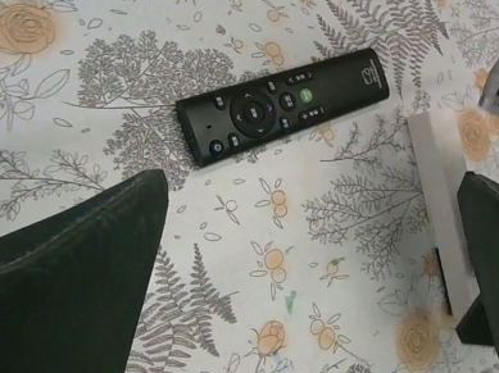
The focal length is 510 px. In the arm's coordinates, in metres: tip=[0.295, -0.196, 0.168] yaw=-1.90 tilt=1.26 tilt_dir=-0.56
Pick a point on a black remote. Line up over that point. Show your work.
Black remote: pixel (223, 122)
Where the gripper would land: (155, 226)
Error right in the image ≈ 0.028 m
Error up in the image ≈ 0.058 m
Image right, in the arm's axes = (cos(yaw), sin(yaw)) = (cos(-1.90), sin(-1.90)) = (-0.323, -0.946)
Image up, in the arm's axes = (-sin(yaw), cos(yaw)) = (0.946, -0.323)
Move = error right × image right + error up × image up = 0.028 × (-0.323, -0.946) + 0.058 × (0.946, -0.323) = (0.046, -0.045) m
Target = tip + move = (0.295, -0.196) + (0.046, -0.045) = (0.341, -0.241) m
Distance to move = √(0.046² + (-0.045)²) = 0.064 m
Lined up to begin with (within 0.02 m)? 0.064 ≥ 0.02, so no
